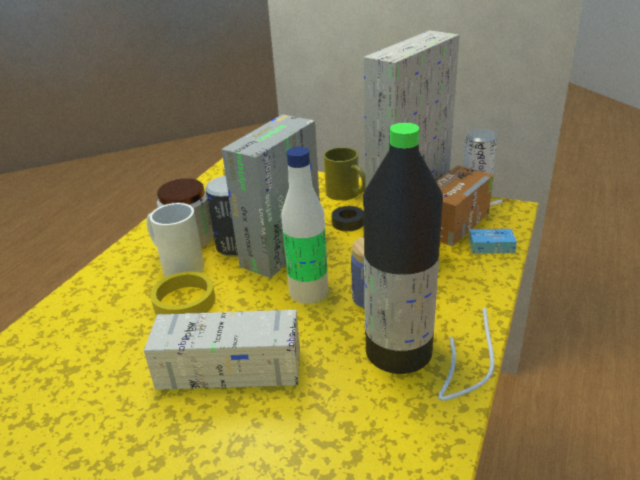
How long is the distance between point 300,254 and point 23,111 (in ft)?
8.790

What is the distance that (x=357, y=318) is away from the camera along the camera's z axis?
835mm

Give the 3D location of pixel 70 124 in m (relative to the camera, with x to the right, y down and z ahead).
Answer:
(-1.306, -0.605, 3.077)

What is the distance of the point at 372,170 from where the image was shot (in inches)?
38.33

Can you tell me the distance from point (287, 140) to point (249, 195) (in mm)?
99

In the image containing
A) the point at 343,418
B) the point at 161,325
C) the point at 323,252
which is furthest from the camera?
the point at 323,252

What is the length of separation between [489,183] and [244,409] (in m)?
0.575

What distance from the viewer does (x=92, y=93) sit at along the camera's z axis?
119.82 inches

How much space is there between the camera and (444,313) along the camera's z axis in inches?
32.85

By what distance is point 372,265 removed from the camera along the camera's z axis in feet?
2.209

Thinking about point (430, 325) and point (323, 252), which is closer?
point (430, 325)

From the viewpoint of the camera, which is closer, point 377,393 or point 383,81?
point 377,393

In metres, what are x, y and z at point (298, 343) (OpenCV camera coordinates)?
(-0.028, 0.134, 0.764)

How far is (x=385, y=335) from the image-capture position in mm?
713

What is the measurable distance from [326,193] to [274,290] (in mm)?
306

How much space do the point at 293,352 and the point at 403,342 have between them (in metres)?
0.134

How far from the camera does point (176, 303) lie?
886 mm

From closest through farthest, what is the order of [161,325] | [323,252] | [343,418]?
[343,418], [161,325], [323,252]

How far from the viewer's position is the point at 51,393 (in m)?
0.745

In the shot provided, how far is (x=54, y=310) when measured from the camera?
0.888 m

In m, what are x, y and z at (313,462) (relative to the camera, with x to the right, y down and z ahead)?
(-0.007, 0.242, 0.639)

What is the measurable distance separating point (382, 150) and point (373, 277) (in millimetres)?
322

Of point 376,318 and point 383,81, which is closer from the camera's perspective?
point 376,318
